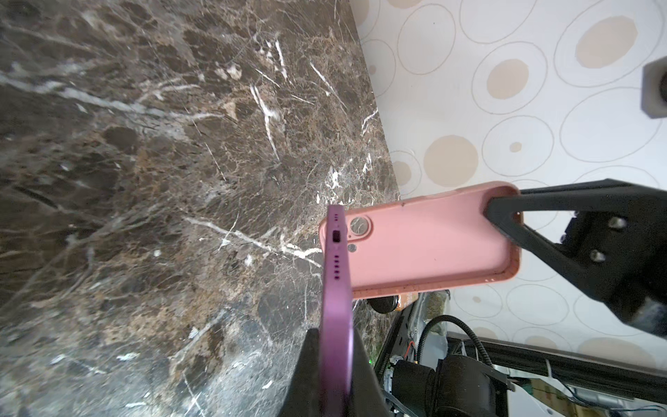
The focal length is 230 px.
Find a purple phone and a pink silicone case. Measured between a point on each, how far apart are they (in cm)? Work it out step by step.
Purple phone: pixel (337, 291), depth ≈ 7.2 cm
Pink silicone case: pixel (431, 245), depth ≈ 18.6 cm
Offset in the image plane ≈ 7.9 cm
Depth offset = 18.6 - 7.2 = 11.4 cm
Straight-line distance = √(offset in the image plane² + depth offset²) = √(7.9² + 11.4²) = 13.9 cm
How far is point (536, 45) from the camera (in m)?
0.369
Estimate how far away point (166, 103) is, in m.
0.167
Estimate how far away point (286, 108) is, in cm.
26.1
